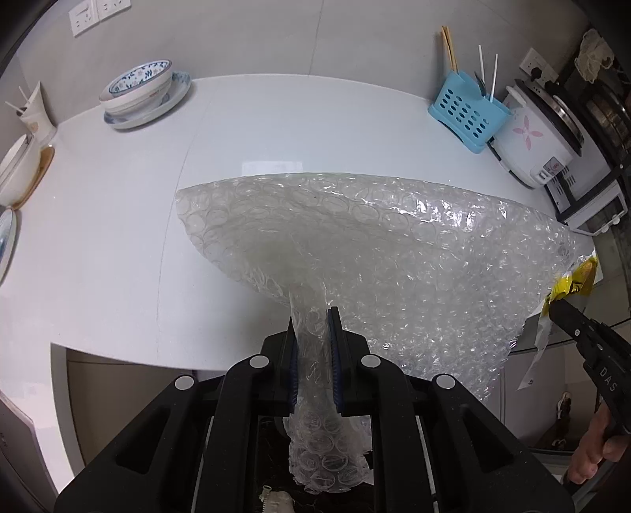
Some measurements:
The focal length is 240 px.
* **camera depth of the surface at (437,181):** 35.1 cm
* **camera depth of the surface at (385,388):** 6.4 cm
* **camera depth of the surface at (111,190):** 26.0 cm
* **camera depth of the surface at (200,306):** 22.9 cm
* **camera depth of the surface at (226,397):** 6.0 cm
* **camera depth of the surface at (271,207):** 15.2 cm
